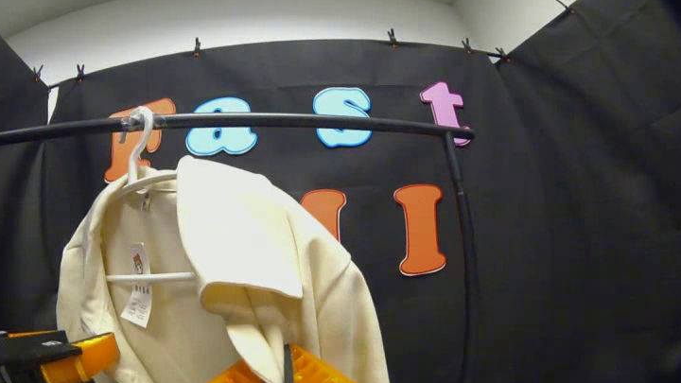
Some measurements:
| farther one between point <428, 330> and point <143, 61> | point <143, 61> |
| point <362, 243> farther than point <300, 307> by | 0.759 m |
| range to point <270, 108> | 1.042 m |
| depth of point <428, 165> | 1.029 m |
